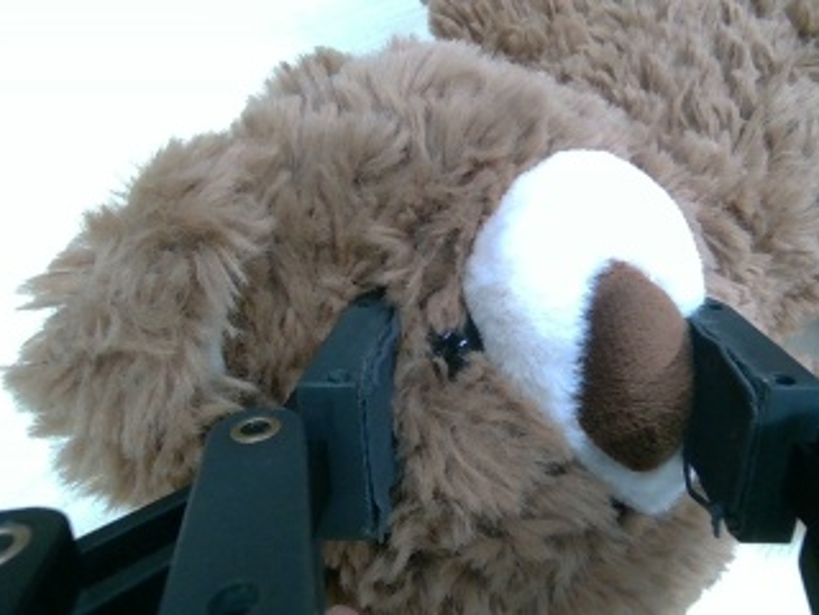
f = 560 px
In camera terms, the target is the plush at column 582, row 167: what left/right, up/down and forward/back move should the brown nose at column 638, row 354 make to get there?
6 mm left, 36 mm up and 18 mm forward.
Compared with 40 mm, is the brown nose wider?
No.
